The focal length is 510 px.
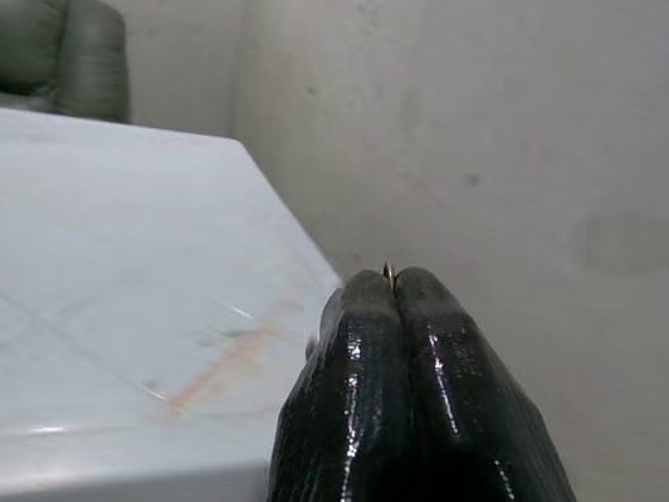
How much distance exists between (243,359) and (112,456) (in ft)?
0.359

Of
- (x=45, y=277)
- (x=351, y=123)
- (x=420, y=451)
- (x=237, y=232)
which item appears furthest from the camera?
(x=351, y=123)

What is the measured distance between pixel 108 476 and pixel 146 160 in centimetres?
67.6

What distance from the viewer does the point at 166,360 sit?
12.87 inches

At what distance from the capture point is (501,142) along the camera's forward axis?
476 mm

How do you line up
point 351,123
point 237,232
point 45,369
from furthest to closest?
1. point 351,123
2. point 237,232
3. point 45,369

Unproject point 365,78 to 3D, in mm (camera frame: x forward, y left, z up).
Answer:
(810, -48, 272)

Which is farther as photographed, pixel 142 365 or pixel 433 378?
pixel 142 365

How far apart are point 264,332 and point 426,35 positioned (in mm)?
451

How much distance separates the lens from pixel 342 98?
33.88 inches

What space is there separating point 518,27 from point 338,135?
1.416 ft

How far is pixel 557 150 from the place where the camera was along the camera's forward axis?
40.9 centimetres

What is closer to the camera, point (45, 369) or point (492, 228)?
point (45, 369)

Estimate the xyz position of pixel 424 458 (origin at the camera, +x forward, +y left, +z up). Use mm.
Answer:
(60, -11, -25)

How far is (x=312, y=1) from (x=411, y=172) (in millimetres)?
517

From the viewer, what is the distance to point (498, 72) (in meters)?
0.485

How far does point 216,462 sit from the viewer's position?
0.260m

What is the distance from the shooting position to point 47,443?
251mm

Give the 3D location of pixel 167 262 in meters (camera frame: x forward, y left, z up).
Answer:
(0.463, 0.151, -0.011)

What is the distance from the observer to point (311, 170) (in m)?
0.947

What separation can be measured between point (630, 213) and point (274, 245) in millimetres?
341

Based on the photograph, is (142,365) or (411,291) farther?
(142,365)

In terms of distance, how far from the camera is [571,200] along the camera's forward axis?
0.391 m
